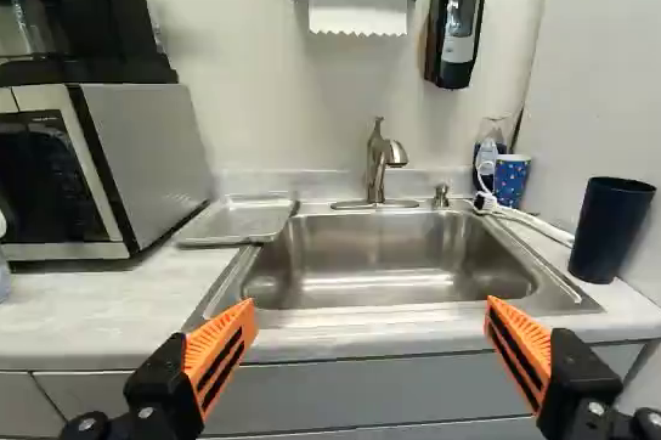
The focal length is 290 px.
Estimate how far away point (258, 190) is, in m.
0.902
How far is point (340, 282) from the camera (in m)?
0.851
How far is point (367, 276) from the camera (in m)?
0.864
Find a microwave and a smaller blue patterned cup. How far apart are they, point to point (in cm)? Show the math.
Microwave: at (95, 169), depth ≈ 47.1 cm
Smaller blue patterned cup: at (510, 173), depth ≈ 76.5 cm
Offset in the image plane ≈ 83.0 cm
Depth offset = 76.5 - 47.1 = 29.4 cm
Straight-line distance = sqrt(offset in the image plane^2 + depth offset^2) = sqrt(83.0^2 + 29.4^2) = 88.1 cm
